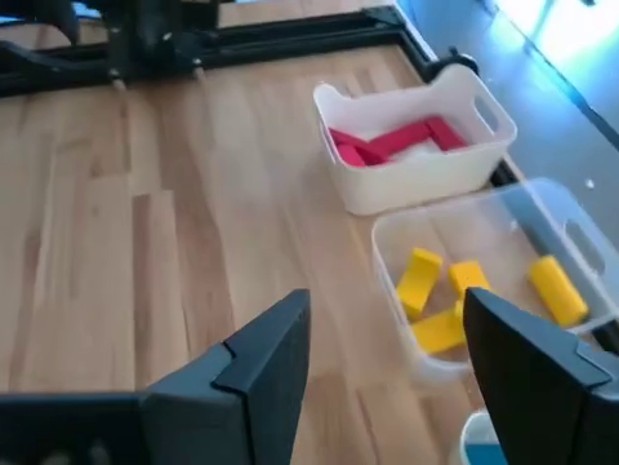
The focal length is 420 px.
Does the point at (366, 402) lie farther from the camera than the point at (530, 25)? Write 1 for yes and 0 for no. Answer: 0
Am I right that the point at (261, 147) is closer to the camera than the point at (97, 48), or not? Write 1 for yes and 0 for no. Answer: 1
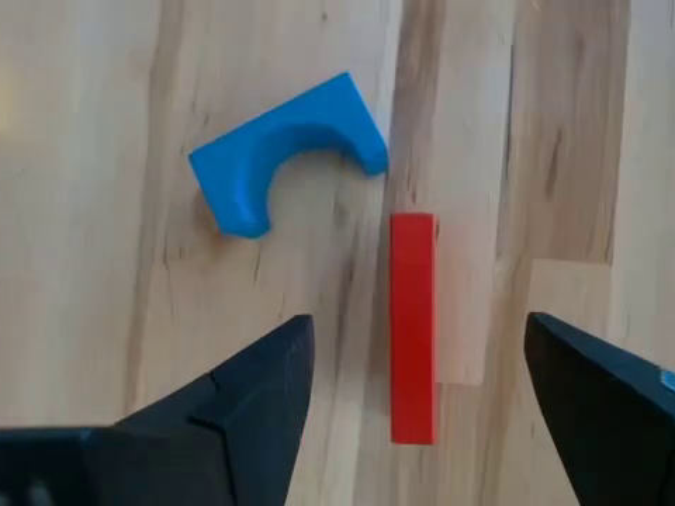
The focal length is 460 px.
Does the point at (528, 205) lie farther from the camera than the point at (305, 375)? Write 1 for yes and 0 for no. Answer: 1
